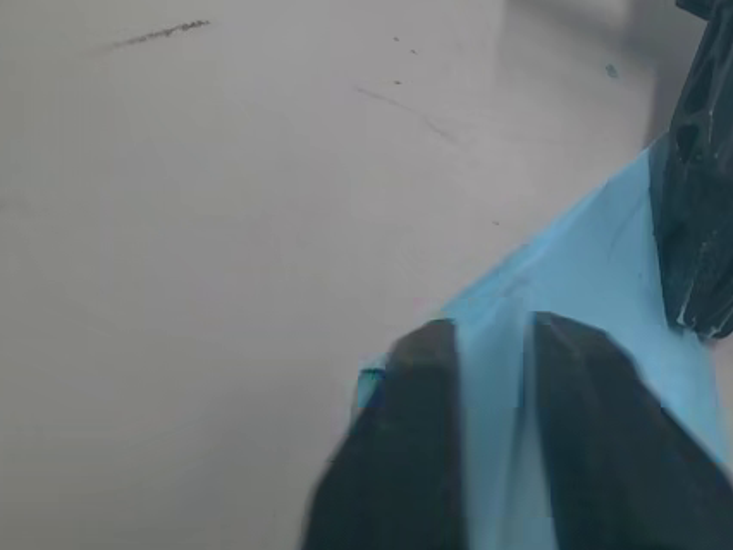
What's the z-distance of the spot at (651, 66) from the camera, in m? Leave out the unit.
0.16
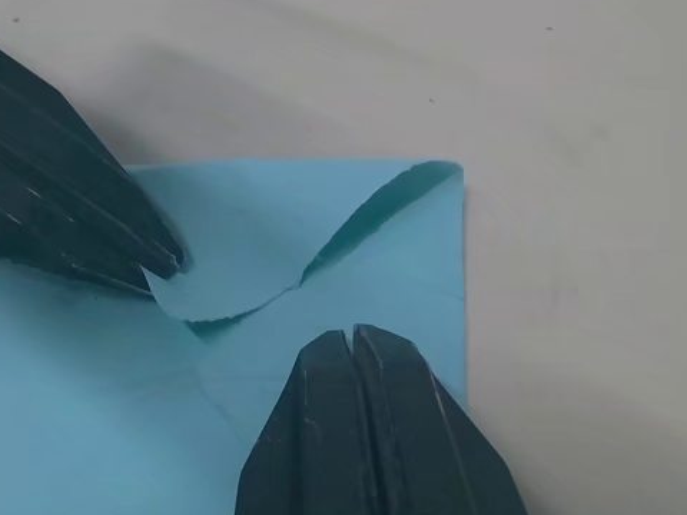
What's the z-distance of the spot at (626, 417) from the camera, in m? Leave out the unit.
0.09
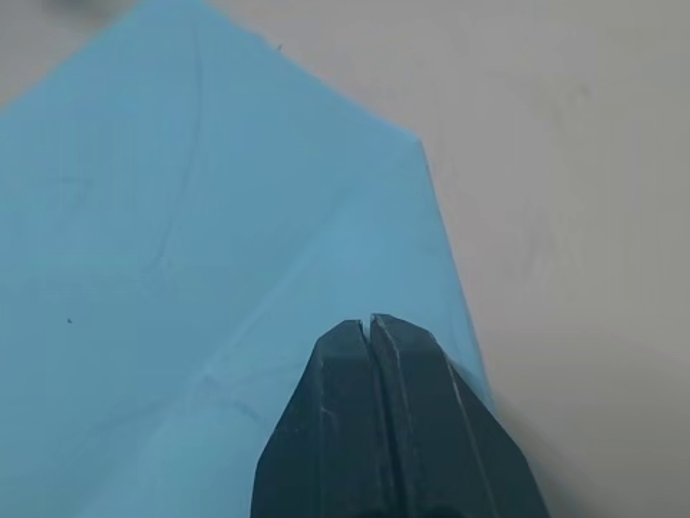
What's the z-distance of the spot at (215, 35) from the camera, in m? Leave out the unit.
0.14
